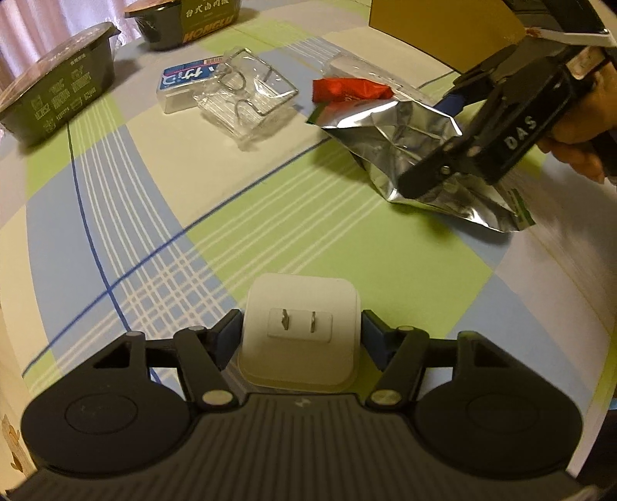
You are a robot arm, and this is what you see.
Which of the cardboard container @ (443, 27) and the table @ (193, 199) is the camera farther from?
the cardboard container
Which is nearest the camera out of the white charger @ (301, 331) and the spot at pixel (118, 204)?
the white charger @ (301, 331)
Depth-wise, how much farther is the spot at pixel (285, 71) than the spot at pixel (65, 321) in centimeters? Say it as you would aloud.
thirteen centimetres
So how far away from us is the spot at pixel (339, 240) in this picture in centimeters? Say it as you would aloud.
nineteen centimetres
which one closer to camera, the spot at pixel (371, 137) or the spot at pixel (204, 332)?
the spot at pixel (204, 332)
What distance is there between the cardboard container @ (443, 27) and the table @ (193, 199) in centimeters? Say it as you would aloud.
thirty-nine centimetres
